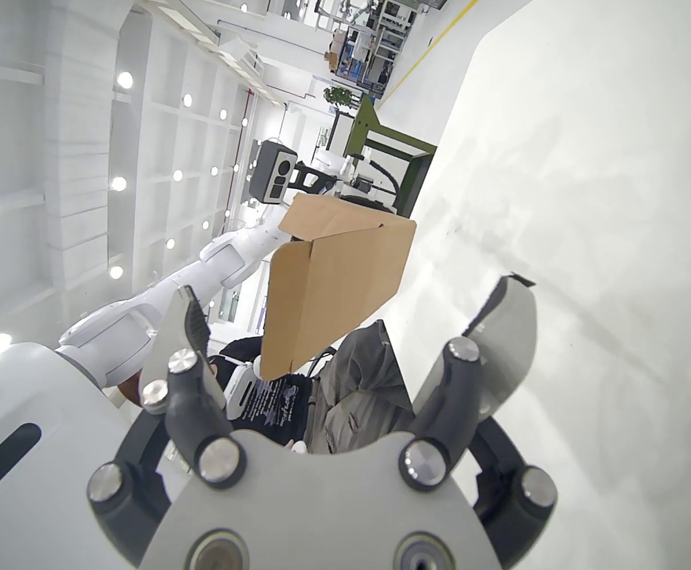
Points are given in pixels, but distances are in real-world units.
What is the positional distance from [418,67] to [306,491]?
438.6cm

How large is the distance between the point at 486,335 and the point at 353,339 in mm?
636

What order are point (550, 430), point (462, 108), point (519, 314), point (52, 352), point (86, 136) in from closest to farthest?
point (519, 314) → point (550, 430) → point (52, 352) → point (462, 108) → point (86, 136)

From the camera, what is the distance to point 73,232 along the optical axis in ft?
10.863

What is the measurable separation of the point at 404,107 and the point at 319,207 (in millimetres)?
3969

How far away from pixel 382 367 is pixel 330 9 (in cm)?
657.5

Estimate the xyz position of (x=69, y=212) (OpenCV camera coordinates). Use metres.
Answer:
(-3.649, -0.947, 3.176)

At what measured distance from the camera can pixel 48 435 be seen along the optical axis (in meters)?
0.242

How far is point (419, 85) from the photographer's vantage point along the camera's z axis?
10.053 feet

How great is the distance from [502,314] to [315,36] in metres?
6.102

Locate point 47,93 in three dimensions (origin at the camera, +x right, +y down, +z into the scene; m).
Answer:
(-3.509, -2.257, 2.605)

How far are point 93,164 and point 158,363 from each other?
495.0 cm

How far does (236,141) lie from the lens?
5952 millimetres

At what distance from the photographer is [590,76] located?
0.236 meters

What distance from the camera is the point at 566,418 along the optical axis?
202mm

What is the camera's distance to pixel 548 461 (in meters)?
0.205

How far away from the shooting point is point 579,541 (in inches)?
6.49

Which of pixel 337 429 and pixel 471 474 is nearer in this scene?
pixel 471 474

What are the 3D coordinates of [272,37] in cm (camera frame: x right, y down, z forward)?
(-128.3, -430.7, 431.4)

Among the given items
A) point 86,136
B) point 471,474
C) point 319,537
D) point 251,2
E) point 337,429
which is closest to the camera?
point 319,537

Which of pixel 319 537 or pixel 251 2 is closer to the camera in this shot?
pixel 319 537

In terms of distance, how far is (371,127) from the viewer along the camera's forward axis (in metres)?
0.891
